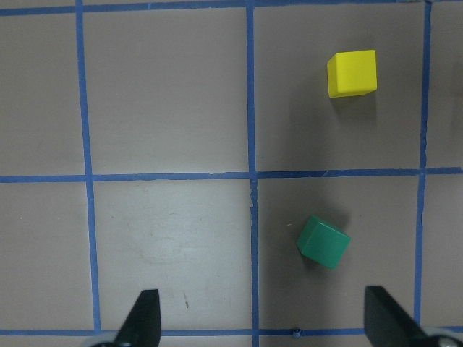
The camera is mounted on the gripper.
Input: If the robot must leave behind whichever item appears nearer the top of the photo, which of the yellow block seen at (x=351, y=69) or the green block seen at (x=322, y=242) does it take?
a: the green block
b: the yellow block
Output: a
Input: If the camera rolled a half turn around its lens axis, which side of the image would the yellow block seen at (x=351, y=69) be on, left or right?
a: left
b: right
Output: a
